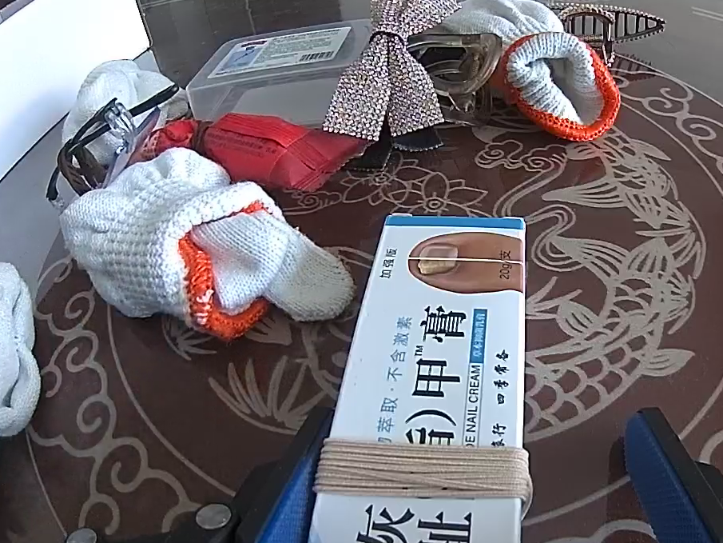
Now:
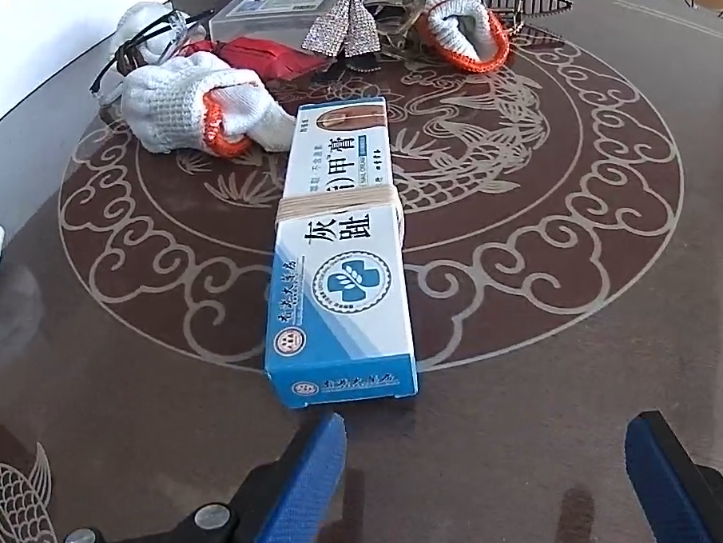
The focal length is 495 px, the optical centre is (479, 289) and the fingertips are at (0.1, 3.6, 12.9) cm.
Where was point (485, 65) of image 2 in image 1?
[591, 129]
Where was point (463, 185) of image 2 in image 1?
[618, 368]
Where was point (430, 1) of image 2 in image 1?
[503, 37]
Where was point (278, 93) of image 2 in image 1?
[297, 205]
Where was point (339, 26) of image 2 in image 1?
[377, 90]
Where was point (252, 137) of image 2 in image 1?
[268, 299]
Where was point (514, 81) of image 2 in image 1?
[632, 152]
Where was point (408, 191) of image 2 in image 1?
[538, 390]
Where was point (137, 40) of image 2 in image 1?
[76, 143]
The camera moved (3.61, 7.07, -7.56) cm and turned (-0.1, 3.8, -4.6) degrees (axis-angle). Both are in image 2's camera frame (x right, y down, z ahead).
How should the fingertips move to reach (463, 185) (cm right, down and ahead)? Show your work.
Same point in image 1: (618, 368)
Lens distortion: small
Corrected for the turn = (618, 368) rotated by (0.1, -3.8, 4.6) degrees = (577, 375)
Shift in y = 375 − 185 = 190 px
Pixels from centre = 375 − 289 = 86 px
Depth = (focal length × move down − pixels from centre × move ahead) / shift = (495 × 7.07 − 86 × (-7.56)) / 190 = (3499.65 − (-650.16)) / 190 = 4149.81 / 190 = 21.8 cm
Right of the camera = (x − centre x) × depth / focal length = (463 − 479) × 21.8 / 495 = -0.7 cm
Down from the camera = (y − centre y) × depth / focal length = (185 − 289) × 21.8 / 495 = -4.6 cm
Offset = (right, down, depth) − fingertips = (-0.7, -4.6, 21.8) − (0.1, 3.6, 12.9) = (-0.8, -8.2, 8.9) cm
Between the fingers? no
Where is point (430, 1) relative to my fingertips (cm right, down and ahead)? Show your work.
Same point in image 1: (503, 37)
Lens distortion: too large to triangulate
Depth by eye ≈ 26.8 cm
Right of the camera ≈ -3.1 cm
Down from the camera ≈ -17.8 cm
Offset = (right, down, depth) − fingertips = (-3.1, -17.8, 26.8) − (0.1, 3.6, 12.9) = (-3.2, -21.4, 13.9) cm
Between the fingers? no
